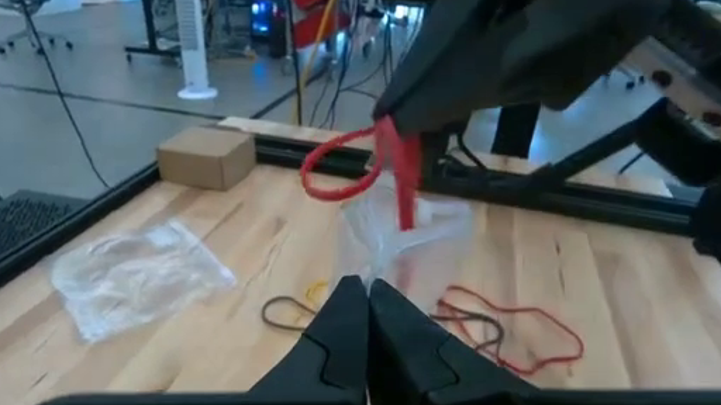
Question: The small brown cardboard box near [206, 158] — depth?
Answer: about 0.631m

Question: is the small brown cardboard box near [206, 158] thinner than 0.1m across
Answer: no

